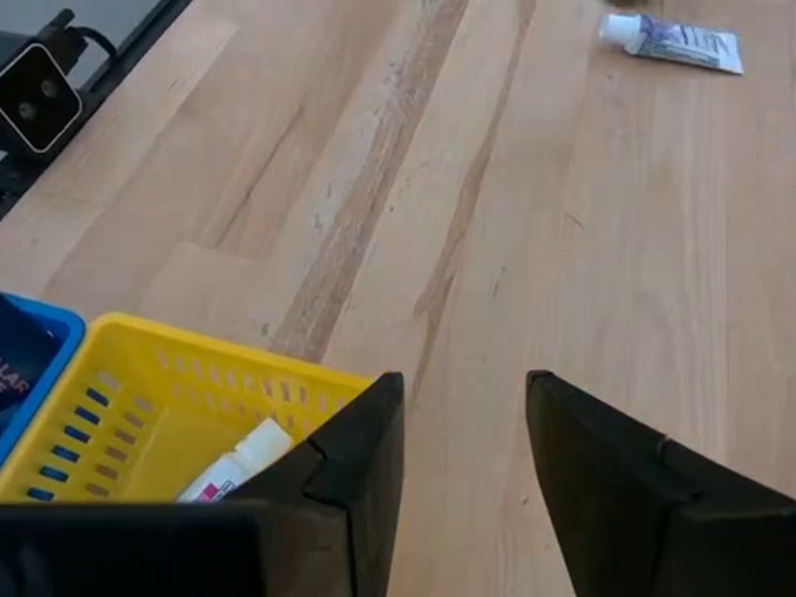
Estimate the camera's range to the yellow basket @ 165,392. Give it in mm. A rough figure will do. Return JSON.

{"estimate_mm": 219}

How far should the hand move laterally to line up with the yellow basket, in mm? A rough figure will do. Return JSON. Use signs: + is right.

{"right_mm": -112}

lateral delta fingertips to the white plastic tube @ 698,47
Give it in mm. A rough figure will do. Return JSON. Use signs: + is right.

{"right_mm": 186}

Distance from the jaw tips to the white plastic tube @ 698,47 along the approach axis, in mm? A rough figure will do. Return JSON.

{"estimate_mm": 309}

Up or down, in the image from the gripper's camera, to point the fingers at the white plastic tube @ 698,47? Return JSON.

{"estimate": "up"}

